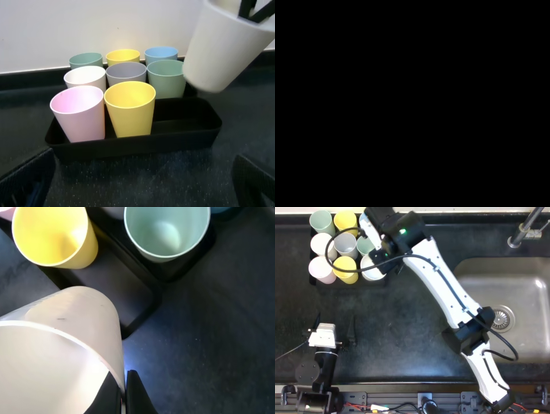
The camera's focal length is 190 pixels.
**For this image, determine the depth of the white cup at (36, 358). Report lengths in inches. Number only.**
4.9

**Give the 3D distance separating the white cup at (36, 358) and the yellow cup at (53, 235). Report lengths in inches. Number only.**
7.0

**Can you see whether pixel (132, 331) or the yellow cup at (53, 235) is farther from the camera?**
pixel (132, 331)

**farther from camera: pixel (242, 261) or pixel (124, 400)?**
pixel (242, 261)

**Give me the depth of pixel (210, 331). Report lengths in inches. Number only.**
11.0

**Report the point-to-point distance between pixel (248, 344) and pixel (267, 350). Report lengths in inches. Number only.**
1.1

